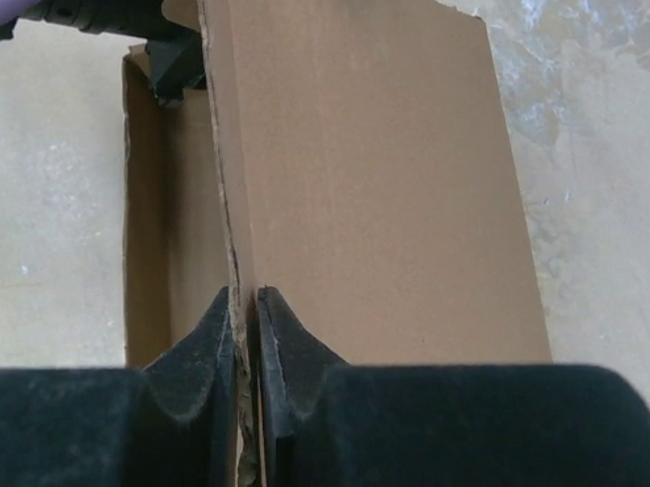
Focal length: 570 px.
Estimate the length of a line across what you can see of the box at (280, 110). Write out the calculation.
Real span ≈ 21.1 cm
Opposite edges: (127, 112), (501, 109)
Apparent span = √((501 − 127)² + (112 − 109)²) = 374 px
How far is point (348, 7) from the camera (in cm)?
20.7
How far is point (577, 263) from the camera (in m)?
0.332
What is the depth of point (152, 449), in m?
0.037
